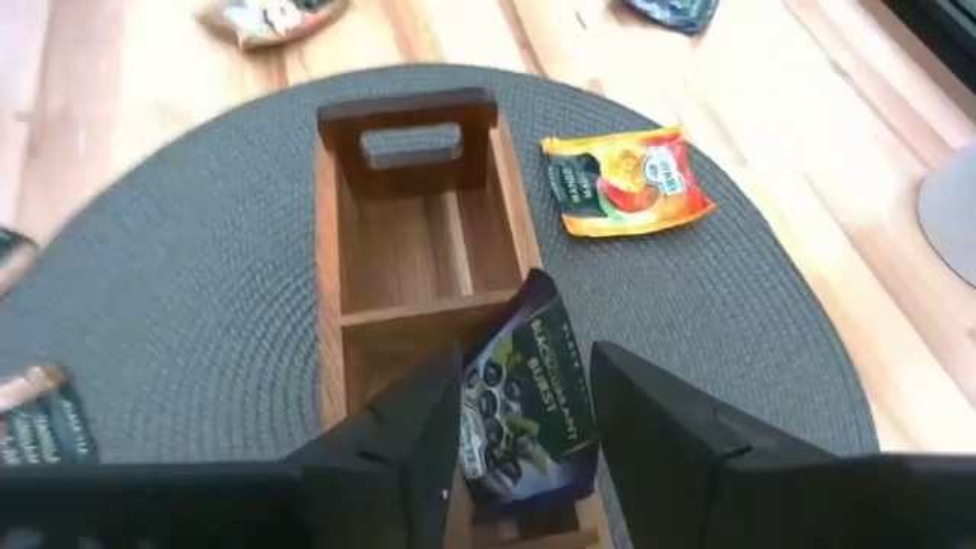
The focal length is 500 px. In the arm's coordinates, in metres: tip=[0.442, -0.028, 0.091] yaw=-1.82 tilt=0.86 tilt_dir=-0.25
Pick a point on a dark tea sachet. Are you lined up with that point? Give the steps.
Dark tea sachet: at (529, 449)
Going straight down, the gripper lands at: (518, 413)
Gap right in the picture ≈ 0.002 m
Gap up in the picture ≈ -0.010 m
Picture right, in the arm's axes = (cos(yaw), sin(yaw)) = (cos(-1.82), sin(-1.82)) = (-0.247, -0.969)
Picture up, in the arm's axes = (-sin(yaw), cos(yaw)) = (0.969, -0.247)
Move = gap right × picture right + gap up × picture up = 0.002 × (-0.247, -0.969) + (-0.010) × (0.969, -0.247) = (-0.010, 0.001) m
Goal = tip + move = (0.442, -0.028) + (-0.010, 0.001) = (0.432, -0.027) m
Length of the move = √((-0.010)² + 0.001²) = 0.010 m
Lined up (within 0.02 m)? 0.010 < 0.02, so yes
